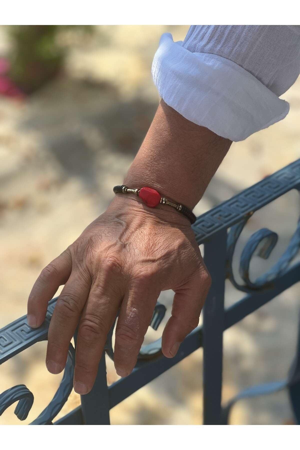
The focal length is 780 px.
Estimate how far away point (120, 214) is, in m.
0.674
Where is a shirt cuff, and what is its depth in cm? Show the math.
Location: (214, 91)
Endpoints: (153, 60), (275, 122)
Span in the image = √((275 − 153)² + (122 − 60)²) = 137 px
Real span ≈ 11.6 cm
Distance from the camera = focal length × real span / span in the image = 780 × 11.6 / 137 = 66.0 cm
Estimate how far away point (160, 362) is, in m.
0.718
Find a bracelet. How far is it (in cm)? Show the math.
Location: (155, 200)
Endpoints: (115, 186), (195, 216)
Span in the image = √((195 − 115)² + (216 − 186)²) = 85 px
Real span ≈ 7.4 cm
Distance from the camera = focal length × real span / span in the image = 780 × 7.4 / 85 = 67.9 cm
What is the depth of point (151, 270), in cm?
62.4
